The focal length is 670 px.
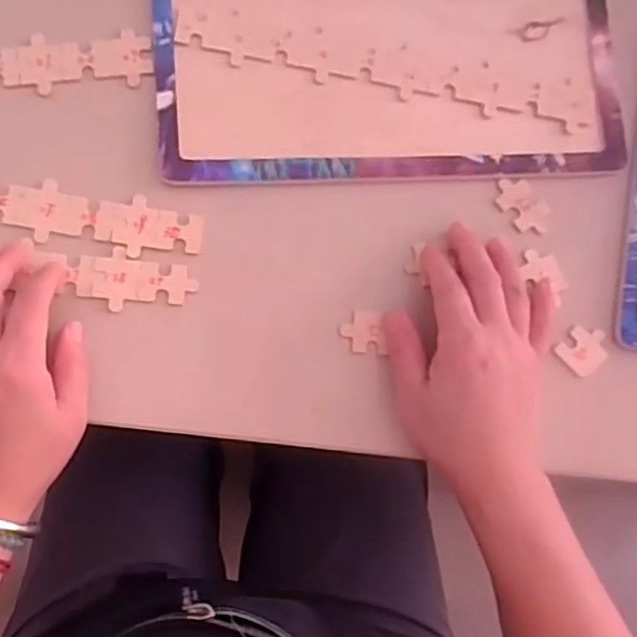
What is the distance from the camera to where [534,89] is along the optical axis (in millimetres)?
472

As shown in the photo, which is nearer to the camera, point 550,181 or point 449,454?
point 449,454

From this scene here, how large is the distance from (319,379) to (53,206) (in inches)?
7.51

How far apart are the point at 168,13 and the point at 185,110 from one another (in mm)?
64

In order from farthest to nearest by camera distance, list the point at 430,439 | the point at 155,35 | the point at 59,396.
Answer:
the point at 155,35
the point at 430,439
the point at 59,396

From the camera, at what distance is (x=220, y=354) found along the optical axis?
0.40m

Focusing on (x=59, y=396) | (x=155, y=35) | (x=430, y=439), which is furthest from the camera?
(x=155, y=35)

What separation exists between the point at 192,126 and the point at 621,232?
279 mm

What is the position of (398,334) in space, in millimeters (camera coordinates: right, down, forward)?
(45, 11, 402)

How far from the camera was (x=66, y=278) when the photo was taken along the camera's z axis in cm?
38.3

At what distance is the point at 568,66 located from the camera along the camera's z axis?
48.1cm

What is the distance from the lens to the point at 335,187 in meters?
0.43

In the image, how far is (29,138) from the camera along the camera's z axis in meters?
0.40

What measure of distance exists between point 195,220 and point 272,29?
0.13 metres

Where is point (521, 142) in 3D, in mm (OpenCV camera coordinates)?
(125, -108, 462)

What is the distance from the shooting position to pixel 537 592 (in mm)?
351

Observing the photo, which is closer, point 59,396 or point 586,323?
point 59,396

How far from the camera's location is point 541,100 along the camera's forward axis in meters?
0.47

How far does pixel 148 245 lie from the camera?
1.306 ft

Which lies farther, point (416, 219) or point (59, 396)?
point (416, 219)

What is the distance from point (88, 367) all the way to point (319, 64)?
23.9 cm

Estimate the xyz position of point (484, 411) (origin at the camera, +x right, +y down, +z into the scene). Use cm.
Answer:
(8.7, 5.1, 37.1)
